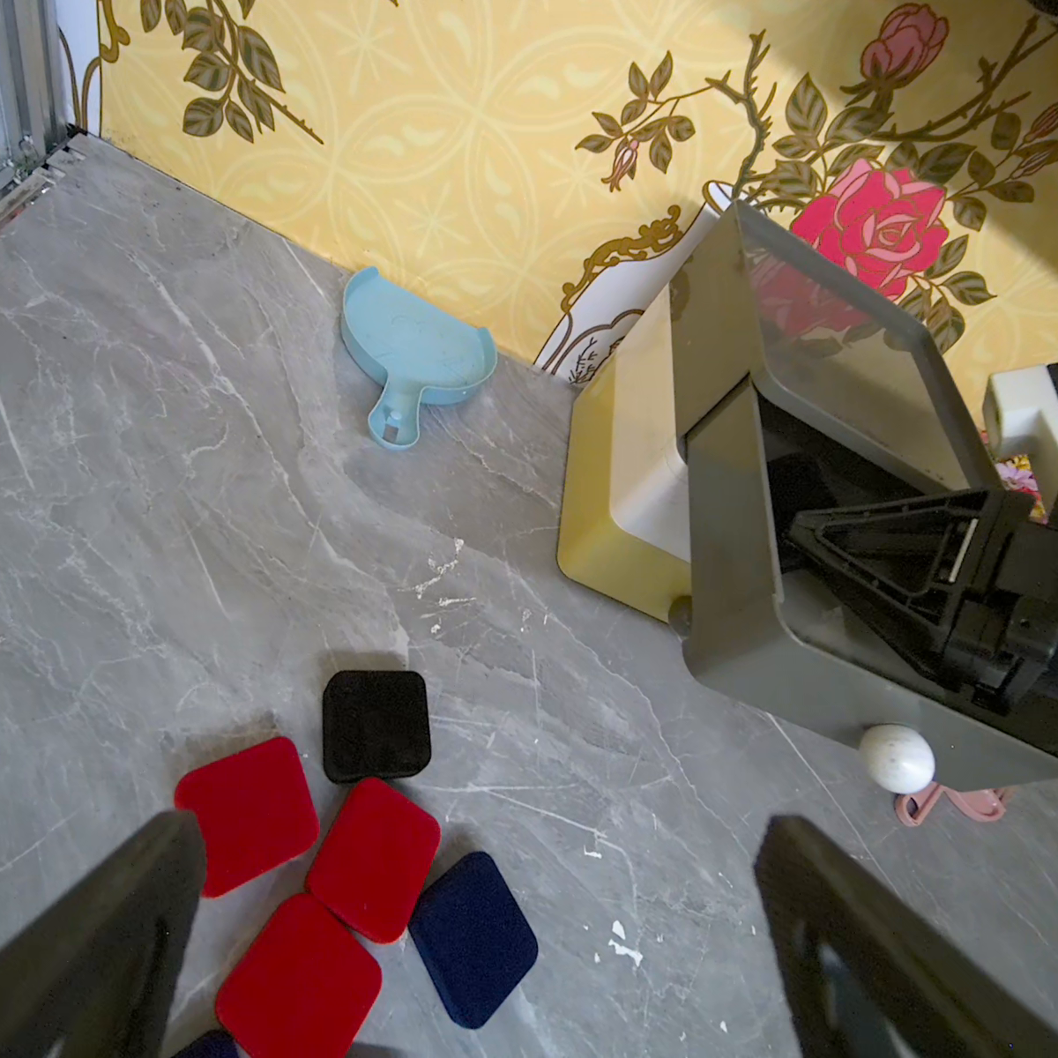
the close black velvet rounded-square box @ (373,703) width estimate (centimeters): 6.0
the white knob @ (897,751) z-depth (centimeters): 26.9
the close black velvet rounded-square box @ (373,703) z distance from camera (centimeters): 33.8
